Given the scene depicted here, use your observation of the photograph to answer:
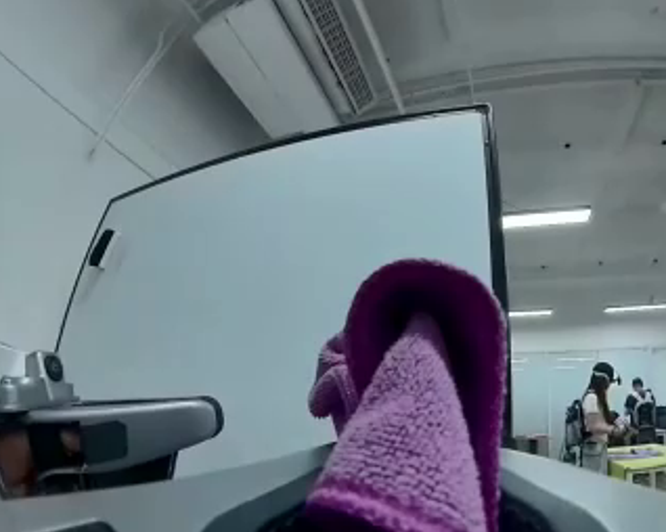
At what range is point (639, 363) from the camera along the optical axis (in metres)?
3.520

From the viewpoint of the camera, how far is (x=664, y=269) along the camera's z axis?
3.414 metres

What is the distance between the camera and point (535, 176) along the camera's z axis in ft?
9.601

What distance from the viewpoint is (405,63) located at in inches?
81.95

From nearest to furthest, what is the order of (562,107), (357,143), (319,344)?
(319,344) → (357,143) → (562,107)

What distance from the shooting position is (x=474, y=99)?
2.143m

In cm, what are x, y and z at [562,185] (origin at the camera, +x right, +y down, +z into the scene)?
(249.9, -96.5, 289.3)

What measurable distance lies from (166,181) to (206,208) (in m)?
0.269

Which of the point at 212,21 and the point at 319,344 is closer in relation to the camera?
the point at 319,344

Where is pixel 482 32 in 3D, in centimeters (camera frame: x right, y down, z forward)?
(89.4, -158.1, 169.0)

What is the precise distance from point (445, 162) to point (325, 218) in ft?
0.726

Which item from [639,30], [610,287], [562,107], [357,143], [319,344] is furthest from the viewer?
[610,287]

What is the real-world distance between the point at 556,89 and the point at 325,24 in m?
1.857

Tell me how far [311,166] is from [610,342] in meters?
5.639

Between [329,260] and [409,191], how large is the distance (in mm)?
168

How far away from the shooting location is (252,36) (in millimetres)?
1559

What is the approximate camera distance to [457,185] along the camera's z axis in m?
0.457

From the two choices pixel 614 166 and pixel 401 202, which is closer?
pixel 401 202

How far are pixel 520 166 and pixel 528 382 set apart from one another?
3.475 m

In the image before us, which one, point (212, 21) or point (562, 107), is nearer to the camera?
point (212, 21)

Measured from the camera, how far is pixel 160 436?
0.149m

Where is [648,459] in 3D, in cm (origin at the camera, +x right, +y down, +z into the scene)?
(246.8, 159.9, 147.8)

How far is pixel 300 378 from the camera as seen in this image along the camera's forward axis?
1.465 ft
